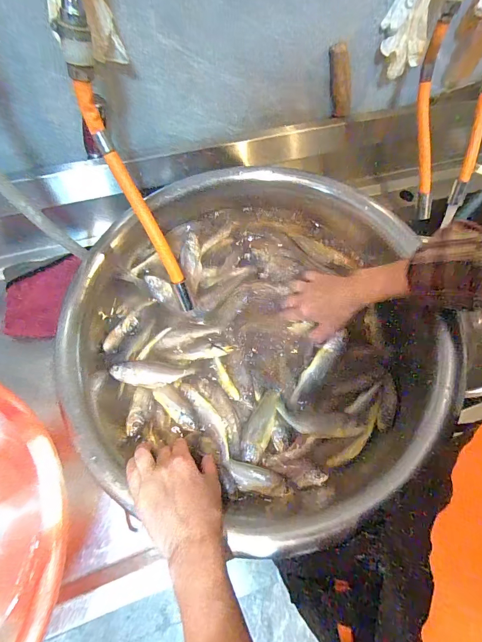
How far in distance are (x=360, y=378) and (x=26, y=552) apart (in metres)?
0.496

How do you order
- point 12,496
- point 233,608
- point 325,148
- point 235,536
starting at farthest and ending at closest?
1. point 325,148
2. point 12,496
3. point 235,536
4. point 233,608

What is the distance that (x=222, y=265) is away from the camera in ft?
1.845

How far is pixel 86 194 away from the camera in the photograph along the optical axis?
0.561m

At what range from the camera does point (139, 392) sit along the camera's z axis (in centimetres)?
49.2

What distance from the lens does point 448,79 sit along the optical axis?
641 millimetres

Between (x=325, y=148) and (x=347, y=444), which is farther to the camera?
(x=325, y=148)

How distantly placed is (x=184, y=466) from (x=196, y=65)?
55.3 cm

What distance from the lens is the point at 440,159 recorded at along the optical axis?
77.5 centimetres

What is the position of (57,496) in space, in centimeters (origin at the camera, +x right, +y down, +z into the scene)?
(-19.0, 18.2, 34.6)

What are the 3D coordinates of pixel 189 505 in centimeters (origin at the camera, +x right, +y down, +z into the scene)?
(-5.2, 18.7, 33.9)

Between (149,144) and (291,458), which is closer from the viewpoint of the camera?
(291,458)

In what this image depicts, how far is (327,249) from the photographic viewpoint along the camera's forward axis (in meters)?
0.555

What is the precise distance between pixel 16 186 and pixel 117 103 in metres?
0.205

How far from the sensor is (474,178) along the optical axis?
0.773 metres

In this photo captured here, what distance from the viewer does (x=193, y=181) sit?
53.5 centimetres

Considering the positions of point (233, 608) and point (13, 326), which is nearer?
point (233, 608)

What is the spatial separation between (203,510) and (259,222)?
0.433m

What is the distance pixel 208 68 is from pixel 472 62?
1.626 ft

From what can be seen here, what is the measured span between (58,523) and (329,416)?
0.344m

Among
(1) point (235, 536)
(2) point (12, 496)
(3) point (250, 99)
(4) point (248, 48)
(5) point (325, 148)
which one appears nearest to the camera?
(1) point (235, 536)

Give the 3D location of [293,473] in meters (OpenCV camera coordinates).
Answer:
(0.070, 0.204, 0.447)

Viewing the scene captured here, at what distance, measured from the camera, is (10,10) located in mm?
373
